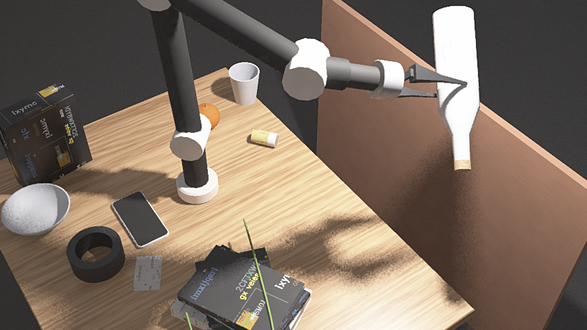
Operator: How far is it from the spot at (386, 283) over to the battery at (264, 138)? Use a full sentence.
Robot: Measured point to point, the spot at (386, 283) and the battery at (264, 138) are 0.48 metres apart.
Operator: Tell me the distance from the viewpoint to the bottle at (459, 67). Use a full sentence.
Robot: The distance from the camera to the bottle at (459, 67) comes out to 1.25 metres.
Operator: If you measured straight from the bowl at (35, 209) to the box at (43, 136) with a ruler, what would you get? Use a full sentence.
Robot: Between the bowl at (35, 209) and the box at (43, 136), the distance is 0.17 metres.
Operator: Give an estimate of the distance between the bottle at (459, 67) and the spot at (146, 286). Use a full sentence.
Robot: The real-world distance between the bottle at (459, 67) and the spot at (146, 286) is approximately 0.75 metres.
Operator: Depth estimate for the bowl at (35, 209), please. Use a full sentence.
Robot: The estimated depth of the bowl at (35, 209) from the camera is 1.53 metres.
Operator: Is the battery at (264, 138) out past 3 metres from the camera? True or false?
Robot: False.
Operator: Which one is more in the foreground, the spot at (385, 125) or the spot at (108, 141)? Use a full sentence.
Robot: Checking the spot at (385, 125) against the spot at (108, 141), the one with less depth is the spot at (108, 141).
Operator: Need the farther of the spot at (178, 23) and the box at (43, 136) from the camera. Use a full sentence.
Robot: Of the spot at (178, 23) and the box at (43, 136), the more remote from the camera is the box at (43, 136).
